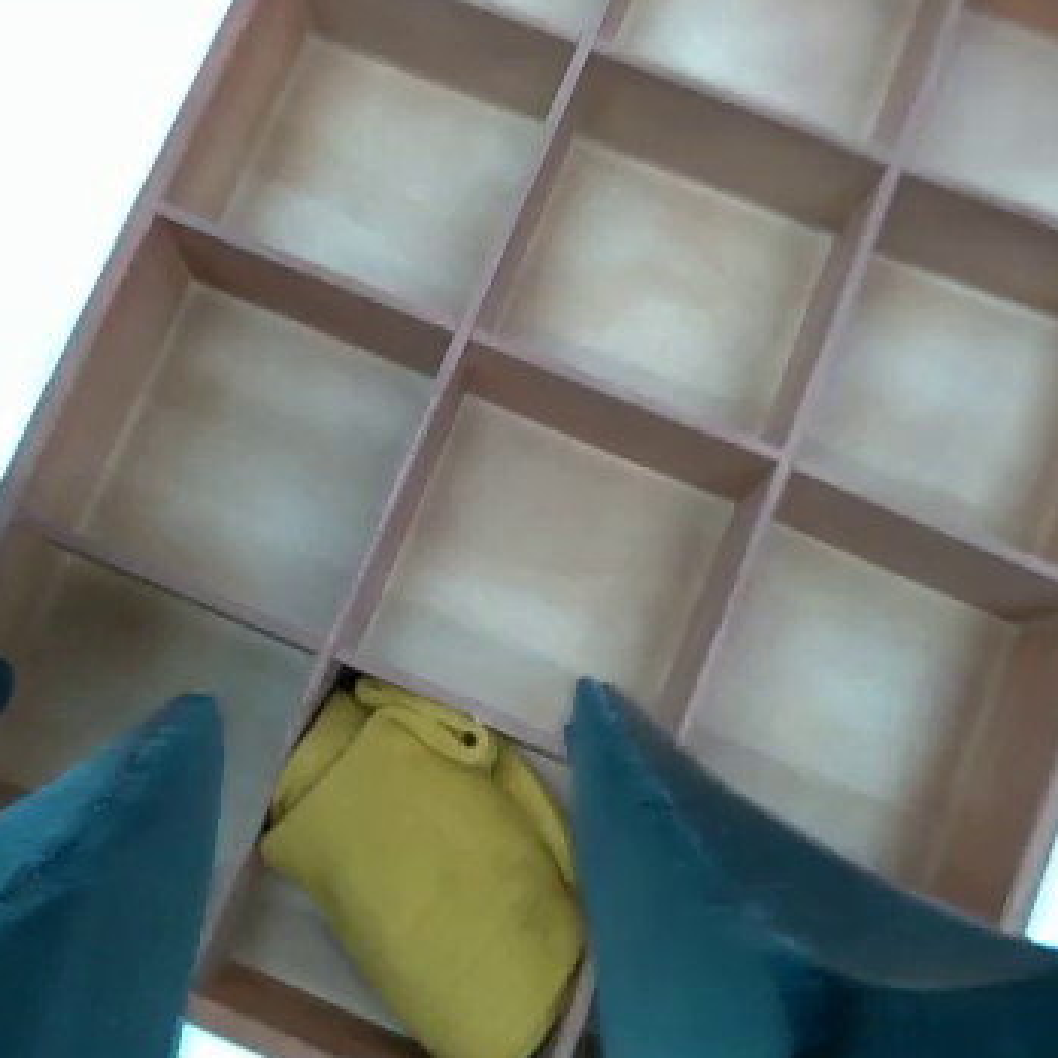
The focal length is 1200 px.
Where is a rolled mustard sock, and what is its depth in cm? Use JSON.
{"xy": [428, 868], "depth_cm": 27.1}
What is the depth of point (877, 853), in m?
0.32
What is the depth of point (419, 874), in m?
0.27
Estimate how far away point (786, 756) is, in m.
0.32
